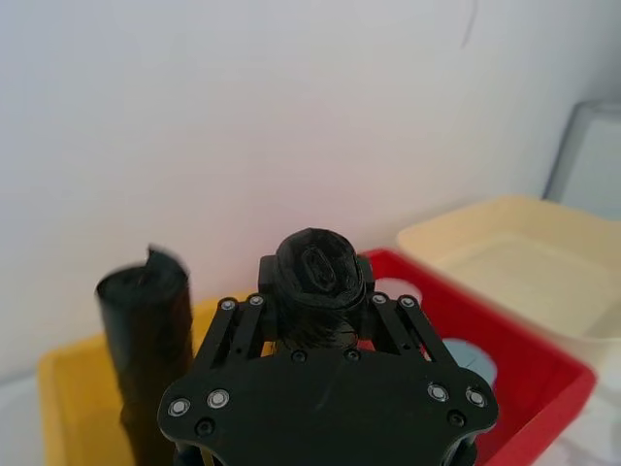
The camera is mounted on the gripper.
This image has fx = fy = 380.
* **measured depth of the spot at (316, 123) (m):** 0.419
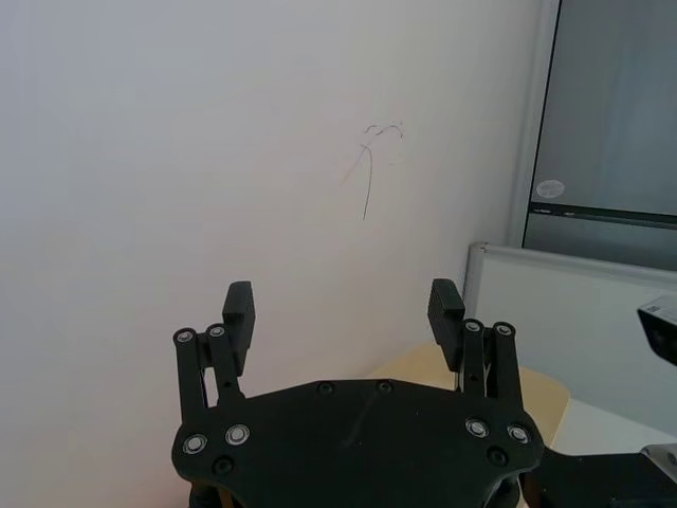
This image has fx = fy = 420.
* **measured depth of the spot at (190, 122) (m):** 0.379
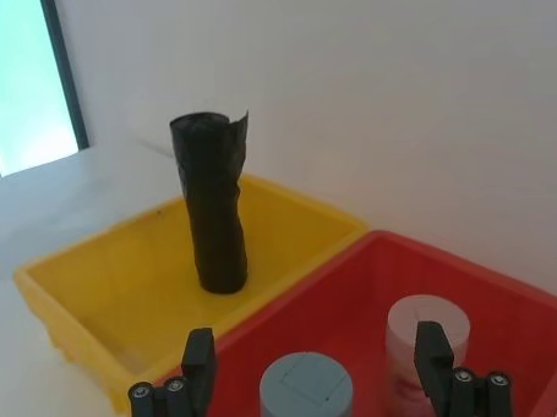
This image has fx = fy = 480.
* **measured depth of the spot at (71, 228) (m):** 0.605
